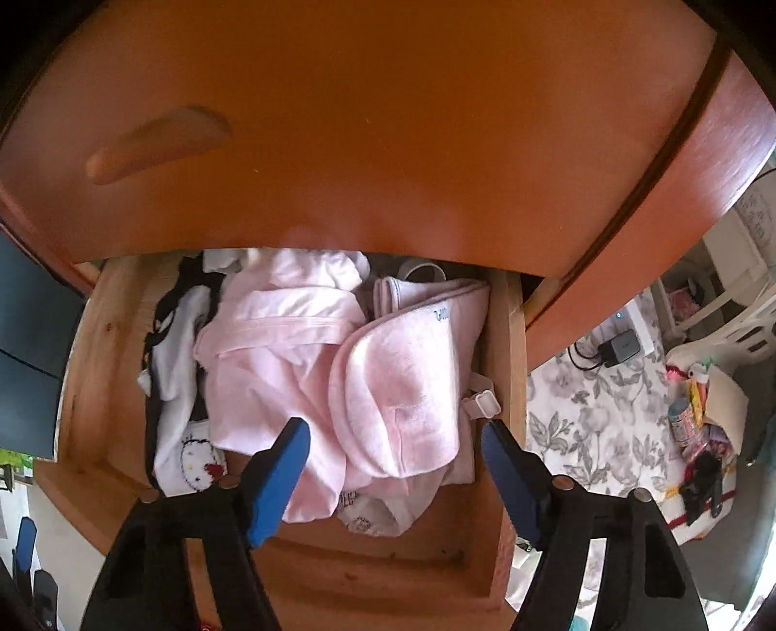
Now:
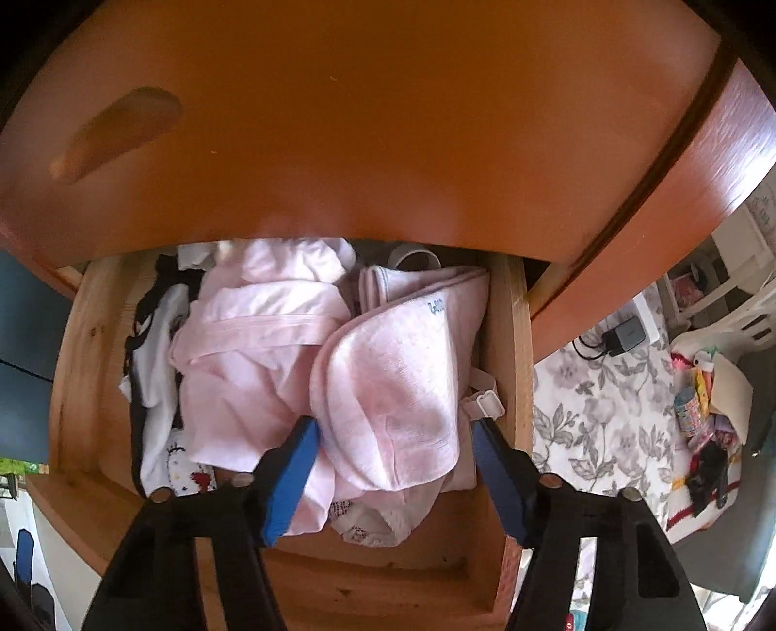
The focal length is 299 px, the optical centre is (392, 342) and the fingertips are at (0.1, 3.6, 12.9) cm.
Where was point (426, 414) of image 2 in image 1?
[430, 408]
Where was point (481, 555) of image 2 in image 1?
[478, 551]
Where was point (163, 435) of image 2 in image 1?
[179, 427]
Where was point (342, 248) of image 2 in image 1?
[359, 260]
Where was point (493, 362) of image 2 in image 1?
[491, 367]
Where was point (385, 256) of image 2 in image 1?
[396, 268]
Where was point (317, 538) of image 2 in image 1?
[326, 526]
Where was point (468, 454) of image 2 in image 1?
[467, 449]
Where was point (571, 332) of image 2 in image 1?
[566, 339]
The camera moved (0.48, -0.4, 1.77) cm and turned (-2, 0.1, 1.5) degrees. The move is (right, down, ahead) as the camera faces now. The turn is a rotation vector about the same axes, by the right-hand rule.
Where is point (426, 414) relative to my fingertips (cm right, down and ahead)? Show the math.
Same point in image 1: (430, 408)
Lens distortion: small
Corrected for the turn = (430, 408) rotated by (2, -0.1, -1.5) degrees = (431, 396)
Parallax in y = 396 - 414 = -18 px
Pixels from centre = 396 - 342 = 54 px
Depth = (focal length * move down - pixels from centre * move ahead) / parallax = (299 * (-0.4) - 54 * 1.77) / (-18) = (-119.6 - 95.58) / (-18) = -215.18 / (-18) = 12.0 cm
Right of the camera = (x - centre x) * depth / focal length = (426 - 392) * 12.0 / 299 = 1.4 cm
Down from the camera = (y - centre y) * depth / focal length = (414 - 342) * 12.0 / 299 = 2.9 cm
From the fingertips = (right, down, depth) - fingertips = (1.4, 2.9, 12.0) - (0.1, 3.6, 12.9) = (1.3, -0.7, -0.9) cm
Is that point where the fingertips would close? yes
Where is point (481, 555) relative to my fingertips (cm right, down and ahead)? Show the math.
Same point in image 1: (478, 551)
Lens distortion: too large to triangulate
Depth: about 13.5 cm
Right of the camera: about 5.1 cm
Down from the camera: about 12.3 cm
From the fingertips = (right, down, depth) - fingertips = (5.1, 12.3, 13.5) - (0.1, 3.6, 12.9) = (5.0, 8.7, 0.6) cm
Is that point where the fingertips would close? no
